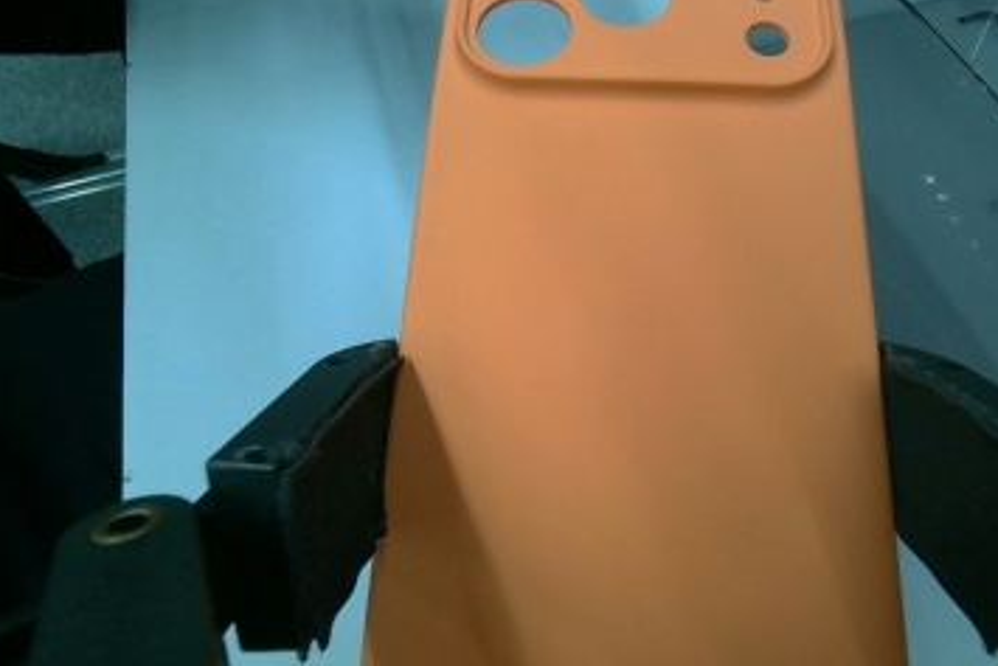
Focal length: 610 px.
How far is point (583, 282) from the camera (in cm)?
8.5
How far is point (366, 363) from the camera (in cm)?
7.8
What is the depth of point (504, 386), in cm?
8.2
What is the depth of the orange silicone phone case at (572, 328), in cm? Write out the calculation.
Actual span ~ 6.4 cm
Edge pixels: (406, 328), (872, 328)
Span in pixels = 872 - 406 = 466 px
Depth = focal length * actual span / span in pixels = 610 * 6.4 / 466 = 8.4 cm
